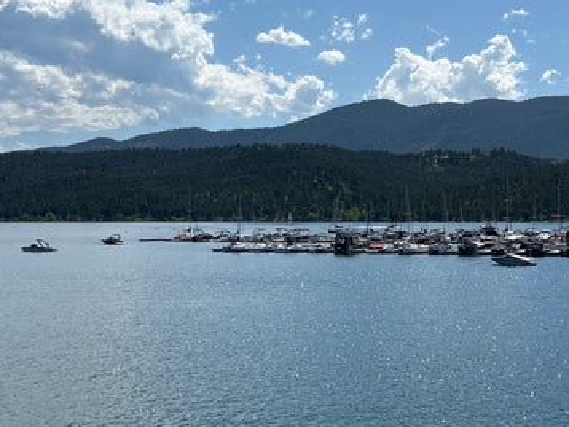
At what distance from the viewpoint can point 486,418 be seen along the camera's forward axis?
3642cm

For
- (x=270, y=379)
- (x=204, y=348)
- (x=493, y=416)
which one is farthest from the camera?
(x=204, y=348)

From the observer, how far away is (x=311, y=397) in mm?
40038

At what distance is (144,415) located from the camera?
1463 inches

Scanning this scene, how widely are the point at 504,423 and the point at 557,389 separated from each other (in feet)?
20.8

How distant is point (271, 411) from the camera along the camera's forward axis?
37529mm

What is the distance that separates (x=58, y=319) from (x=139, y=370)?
69.6ft

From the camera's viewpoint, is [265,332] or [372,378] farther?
[265,332]

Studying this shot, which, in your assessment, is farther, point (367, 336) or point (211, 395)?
point (367, 336)

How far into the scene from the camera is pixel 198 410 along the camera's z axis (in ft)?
124

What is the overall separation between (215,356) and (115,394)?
9810mm

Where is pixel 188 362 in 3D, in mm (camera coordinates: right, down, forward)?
(-4384, 6830, 48036)

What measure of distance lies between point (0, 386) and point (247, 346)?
14.4 m

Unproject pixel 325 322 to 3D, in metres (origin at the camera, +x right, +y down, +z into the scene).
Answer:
(2.51, 6.62, 63.58)

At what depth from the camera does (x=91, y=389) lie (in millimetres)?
41485

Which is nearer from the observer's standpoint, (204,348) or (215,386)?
(215,386)

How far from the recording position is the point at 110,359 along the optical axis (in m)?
49.1

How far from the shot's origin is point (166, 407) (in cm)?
3835

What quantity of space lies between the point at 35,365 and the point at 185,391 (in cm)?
966

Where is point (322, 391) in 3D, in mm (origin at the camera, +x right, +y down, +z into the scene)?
(1501, 6985, 41228)

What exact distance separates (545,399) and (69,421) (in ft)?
57.7

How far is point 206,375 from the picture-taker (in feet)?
147

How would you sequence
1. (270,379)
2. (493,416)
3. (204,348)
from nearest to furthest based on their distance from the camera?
(493,416)
(270,379)
(204,348)
